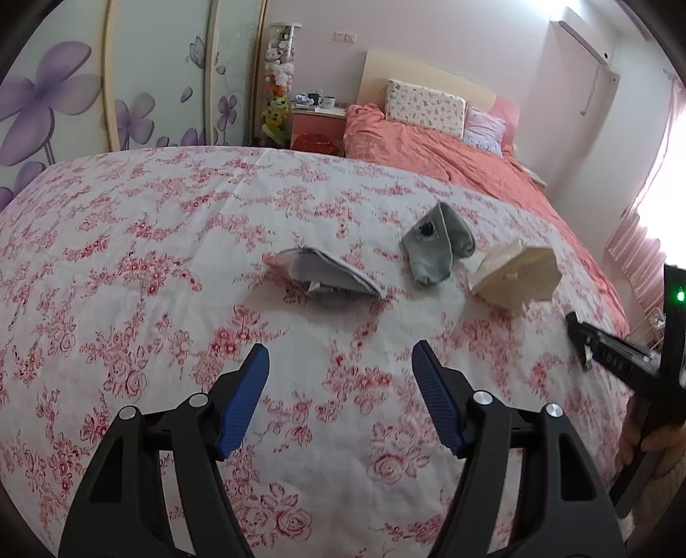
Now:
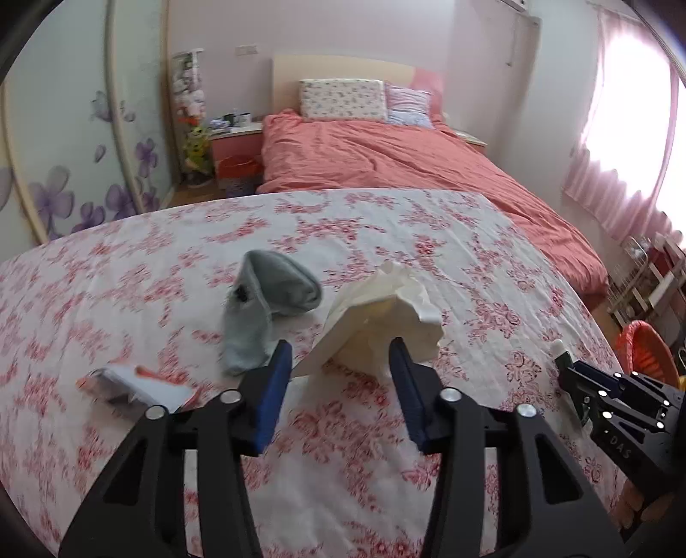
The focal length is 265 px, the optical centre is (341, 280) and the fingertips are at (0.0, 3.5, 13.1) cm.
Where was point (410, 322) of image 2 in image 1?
[549, 272]
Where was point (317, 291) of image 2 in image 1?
[473, 246]
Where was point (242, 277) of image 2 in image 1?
[429, 219]
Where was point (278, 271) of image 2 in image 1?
[456, 222]
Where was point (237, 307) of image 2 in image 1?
[420, 239]
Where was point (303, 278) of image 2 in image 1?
[469, 233]
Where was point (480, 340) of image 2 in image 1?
[556, 314]
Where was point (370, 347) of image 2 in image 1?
[510, 289]
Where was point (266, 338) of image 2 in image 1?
[447, 264]
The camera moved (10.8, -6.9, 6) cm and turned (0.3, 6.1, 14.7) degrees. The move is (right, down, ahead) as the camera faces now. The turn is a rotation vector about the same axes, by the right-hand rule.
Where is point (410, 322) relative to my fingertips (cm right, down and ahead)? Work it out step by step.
Match in image 1: (549, 272)
Lens distortion: too large to triangulate
Depth ≈ 11.9 cm
Right of the camera = (x − centre x) × depth / focal length = (410 − 341) × 11.9 / 265 = 3.1 cm
Down from the camera = (y − centre y) × depth / focal length = (322 − 280) × 11.9 / 265 = 1.9 cm
From the fingertips = (right, down, depth) − fingertips = (3.1, 1.9, 11.9) − (0.0, 3.5, 13.1) = (3.1, -1.6, -1.2) cm
Between the fingers? no
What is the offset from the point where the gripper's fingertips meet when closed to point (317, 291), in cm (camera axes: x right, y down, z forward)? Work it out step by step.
Match in image 1: (473, 246)
Lens distortion: too large to triangulate
Depth ≈ 19.1 cm
Right of the camera = (x − centre x) × depth / focal length = (317 − 341) × 19.1 / 265 = -1.7 cm
Down from the camera = (y − centre y) × depth / focal length = (291 − 280) × 19.1 / 265 = 0.8 cm
From the fingertips = (right, down, depth) − fingertips = (-1.7, 0.8, 19.1) − (0.0, 3.5, 13.1) = (-1.7, -2.7, 6.0) cm
Between the fingers? no
